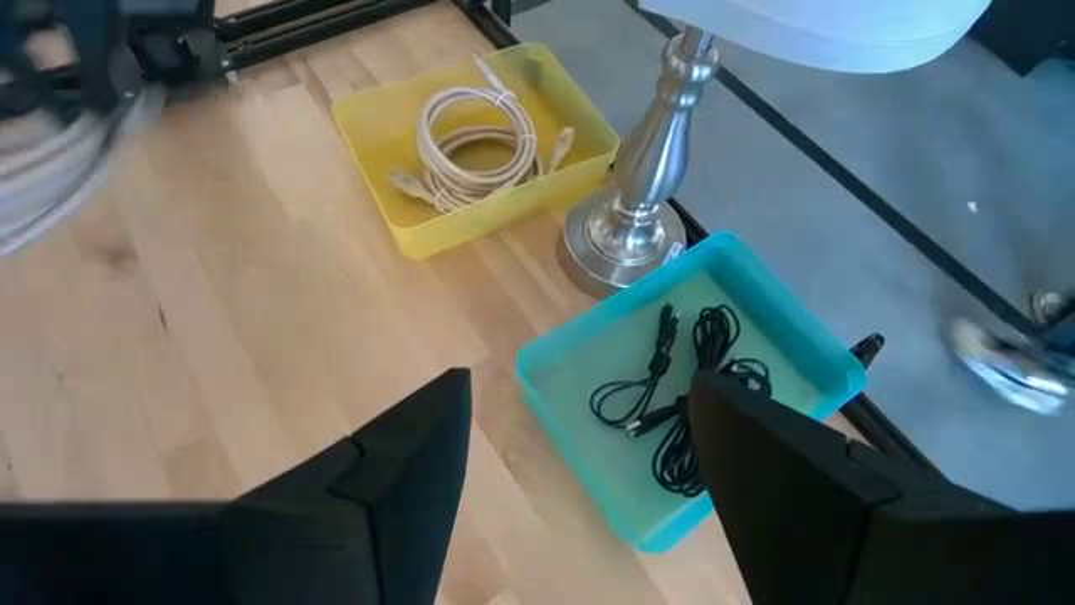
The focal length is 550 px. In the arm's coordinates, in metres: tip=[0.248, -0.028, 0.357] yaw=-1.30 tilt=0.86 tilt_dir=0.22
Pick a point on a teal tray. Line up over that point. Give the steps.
Teal tray: at (595, 352)
Going straight down, the gripper lands at: (524, 547)
Gap right in the picture ≈ 0.066 m
Gap up in the picture ≈ 0.172 m
Picture right, in the arm's axes = (cos(yaw), sin(yaw)) = (cos(-1.30), sin(-1.30)) = (0.267, -0.964)
Picture up, in the arm's axes = (-sin(yaw), cos(yaw)) = (0.964, 0.267)
Move = gap right * picture right + gap up * picture up = 0.066 * (0.267, -0.964) + 0.172 * (0.964, 0.267) = (0.183, -0.018) m
Target = tip + move = (0.248, -0.028) + (0.183, -0.018) = (0.431, -0.046) m
Distance to move = sqrt(0.183^2 + (-0.018)^2) = 0.184 m
Lined up before moving (within 0.02 m)? 0.184 >= 0.02, so no
